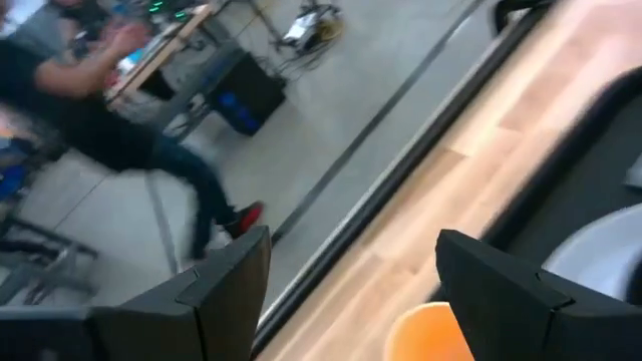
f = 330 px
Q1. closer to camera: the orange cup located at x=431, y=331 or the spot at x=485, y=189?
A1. The orange cup located at x=431, y=331

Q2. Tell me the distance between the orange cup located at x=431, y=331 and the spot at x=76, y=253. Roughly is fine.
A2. 3.7 metres

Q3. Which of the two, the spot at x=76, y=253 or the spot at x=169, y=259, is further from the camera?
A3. The spot at x=76, y=253

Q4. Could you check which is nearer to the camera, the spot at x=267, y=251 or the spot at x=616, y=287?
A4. The spot at x=267, y=251

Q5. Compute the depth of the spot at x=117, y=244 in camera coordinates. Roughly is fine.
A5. 2.9 metres

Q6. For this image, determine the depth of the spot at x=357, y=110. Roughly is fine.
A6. 2.1 metres

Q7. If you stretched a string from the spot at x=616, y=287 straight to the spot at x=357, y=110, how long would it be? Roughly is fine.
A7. 1.9 metres

